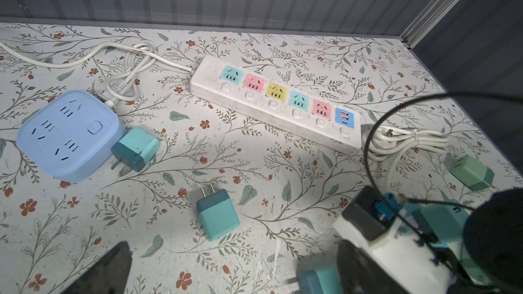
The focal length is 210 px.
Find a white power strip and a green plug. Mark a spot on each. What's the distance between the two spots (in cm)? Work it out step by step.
White power strip: at (276, 102), depth ≈ 34.9 cm
Green plug: at (472, 172), depth ≈ 35.5 cm
Offset in the image plane ≈ 35.4 cm
Depth offset = 35.5 - 34.9 = 0.6 cm
Total distance = √(offset in the image plane² + depth offset²) = √(35.4² + 0.6²) = 35.4 cm
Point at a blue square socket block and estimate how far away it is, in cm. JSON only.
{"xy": [68, 135], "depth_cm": 25.9}
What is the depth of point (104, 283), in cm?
7.7
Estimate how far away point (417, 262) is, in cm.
18.6
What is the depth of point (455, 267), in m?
0.185
